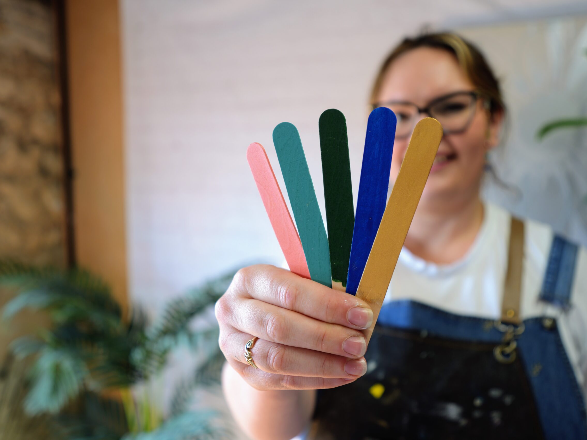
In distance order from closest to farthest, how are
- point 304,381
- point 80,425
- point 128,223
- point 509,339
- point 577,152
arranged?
1. point 304,381
2. point 509,339
3. point 577,152
4. point 80,425
5. point 128,223

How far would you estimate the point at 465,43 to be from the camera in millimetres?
882

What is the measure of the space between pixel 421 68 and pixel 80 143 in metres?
1.89

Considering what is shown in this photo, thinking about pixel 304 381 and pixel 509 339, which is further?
pixel 509 339

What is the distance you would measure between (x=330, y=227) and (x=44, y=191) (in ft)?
7.01

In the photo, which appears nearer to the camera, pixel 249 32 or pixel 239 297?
pixel 239 297

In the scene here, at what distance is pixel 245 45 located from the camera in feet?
5.70

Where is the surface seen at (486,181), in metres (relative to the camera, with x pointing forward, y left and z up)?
(1.33, -0.63, 0.13)

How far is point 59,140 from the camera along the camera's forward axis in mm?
2139

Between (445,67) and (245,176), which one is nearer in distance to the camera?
(445,67)

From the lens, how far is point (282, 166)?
39 centimetres

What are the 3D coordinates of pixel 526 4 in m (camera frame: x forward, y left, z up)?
(1.31, -0.76, 0.70)

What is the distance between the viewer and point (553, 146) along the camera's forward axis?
128 centimetres

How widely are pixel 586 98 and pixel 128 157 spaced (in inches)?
74.4

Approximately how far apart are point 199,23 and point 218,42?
0.42 ft

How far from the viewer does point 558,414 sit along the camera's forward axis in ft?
2.66

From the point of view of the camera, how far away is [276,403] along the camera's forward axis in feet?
1.98

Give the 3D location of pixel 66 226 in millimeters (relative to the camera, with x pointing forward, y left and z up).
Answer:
(2195, 1202, -36)

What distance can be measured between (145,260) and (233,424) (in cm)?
88

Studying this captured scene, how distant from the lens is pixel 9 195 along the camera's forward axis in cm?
190

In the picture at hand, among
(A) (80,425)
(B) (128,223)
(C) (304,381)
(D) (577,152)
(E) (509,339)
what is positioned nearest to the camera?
(C) (304,381)

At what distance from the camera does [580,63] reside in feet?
4.06

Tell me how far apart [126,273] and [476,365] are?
5.90 ft
